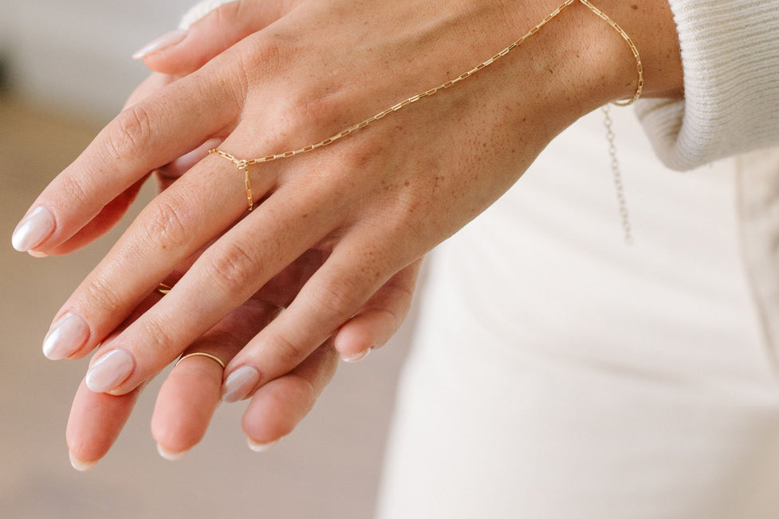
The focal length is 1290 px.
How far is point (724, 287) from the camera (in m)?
0.467
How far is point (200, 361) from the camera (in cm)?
33.8
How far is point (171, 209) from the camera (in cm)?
34.8
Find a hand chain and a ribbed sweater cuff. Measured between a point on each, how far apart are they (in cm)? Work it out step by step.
Hand chain: at (461, 77), depth ≈ 36.5 cm
Ribbed sweater cuff: at (746, 29), depth ≈ 36.3 cm
Gap across the image ≈ 8.2 cm
Depth gap = 36.5 − 36.3 = 0.2 cm
Straight-line distance = √(gap across the image² + depth gap²) = √(8.2² + 0.2²) = 8.2 cm
